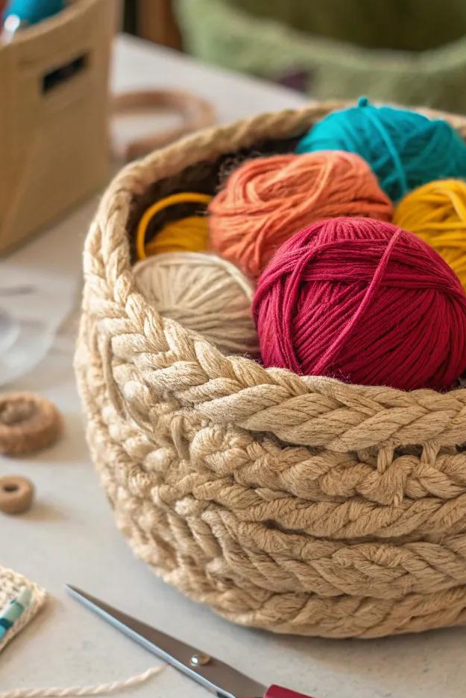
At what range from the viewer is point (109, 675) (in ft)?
1.81

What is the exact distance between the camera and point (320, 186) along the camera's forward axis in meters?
0.59

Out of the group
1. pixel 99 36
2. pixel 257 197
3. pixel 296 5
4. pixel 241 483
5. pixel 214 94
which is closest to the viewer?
pixel 241 483

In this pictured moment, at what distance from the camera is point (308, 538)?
1.67ft

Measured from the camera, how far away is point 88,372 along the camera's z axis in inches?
22.5

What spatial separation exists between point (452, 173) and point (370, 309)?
0.17 metres

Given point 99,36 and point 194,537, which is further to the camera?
point 99,36

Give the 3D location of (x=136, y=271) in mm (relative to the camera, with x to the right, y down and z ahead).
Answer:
(-47, -37, 581)

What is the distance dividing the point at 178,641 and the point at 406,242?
0.70ft

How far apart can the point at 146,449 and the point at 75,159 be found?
405 mm

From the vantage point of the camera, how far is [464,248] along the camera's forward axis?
1.90 feet

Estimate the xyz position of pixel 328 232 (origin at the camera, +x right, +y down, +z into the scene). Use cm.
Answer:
(4, -5, 53)

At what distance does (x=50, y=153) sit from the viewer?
85 cm

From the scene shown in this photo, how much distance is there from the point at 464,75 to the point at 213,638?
0.97m

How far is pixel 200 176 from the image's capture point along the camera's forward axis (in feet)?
2.19

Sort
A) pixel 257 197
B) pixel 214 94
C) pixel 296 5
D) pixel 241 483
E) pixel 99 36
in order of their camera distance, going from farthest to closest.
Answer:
pixel 296 5 > pixel 214 94 > pixel 99 36 > pixel 257 197 > pixel 241 483

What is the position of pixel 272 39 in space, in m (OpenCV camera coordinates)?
(0.05, -0.36, 1.40)

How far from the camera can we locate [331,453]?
48 centimetres

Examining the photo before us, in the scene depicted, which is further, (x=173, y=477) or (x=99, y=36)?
(x=99, y=36)

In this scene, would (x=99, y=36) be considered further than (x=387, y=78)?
No

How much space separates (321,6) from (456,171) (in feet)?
3.89

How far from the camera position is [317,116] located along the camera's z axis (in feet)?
2.25

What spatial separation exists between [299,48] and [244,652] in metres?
0.95
